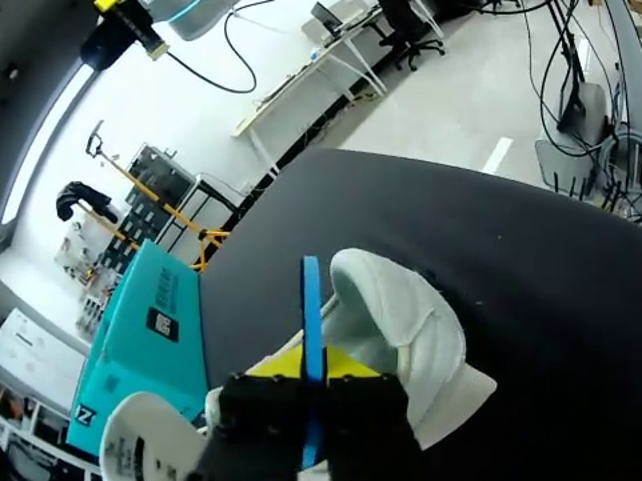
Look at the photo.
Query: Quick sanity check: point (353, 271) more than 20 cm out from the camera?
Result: No
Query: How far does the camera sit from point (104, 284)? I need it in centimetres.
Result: 260.3 cm
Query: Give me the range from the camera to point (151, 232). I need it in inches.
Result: 93.8 in
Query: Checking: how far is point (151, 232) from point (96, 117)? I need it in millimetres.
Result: 1449 mm
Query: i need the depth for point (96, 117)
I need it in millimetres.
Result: 2034 mm
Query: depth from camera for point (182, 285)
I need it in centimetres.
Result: 52.5 cm
